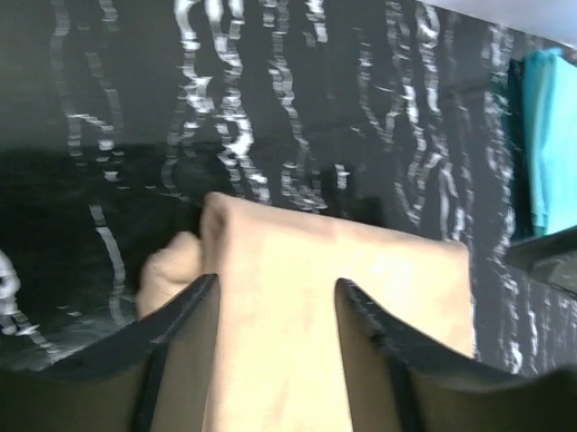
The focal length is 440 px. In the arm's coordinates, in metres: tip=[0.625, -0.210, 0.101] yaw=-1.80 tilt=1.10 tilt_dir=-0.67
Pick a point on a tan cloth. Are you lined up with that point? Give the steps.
Tan cloth: at (279, 428)
Where the gripper would land if it went straight down: (169, 279)
Gap right in the picture ~ 0.049 m
Gap up in the picture ~ -0.073 m
Picture right, in the arm's axes = (cos(yaw), sin(yaw)) = (cos(-1.80), sin(-1.80)) = (-0.227, -0.974)
Picture up, in the arm's axes = (-sin(yaw), cos(yaw)) = (0.974, -0.227)
Move = gap right * picture right + gap up * picture up = 0.049 * (-0.227, -0.974) + (-0.073) * (0.974, -0.227) = (-0.082, -0.031) m
New position = tip + move = (0.625, -0.210) + (-0.082, -0.031) = (0.543, -0.241) m
Distance to move = sqrt((-0.082)**2 + (-0.031)**2) = 0.088 m
Lined up (within 0.02 m)? 0.088 >= 0.02, so no
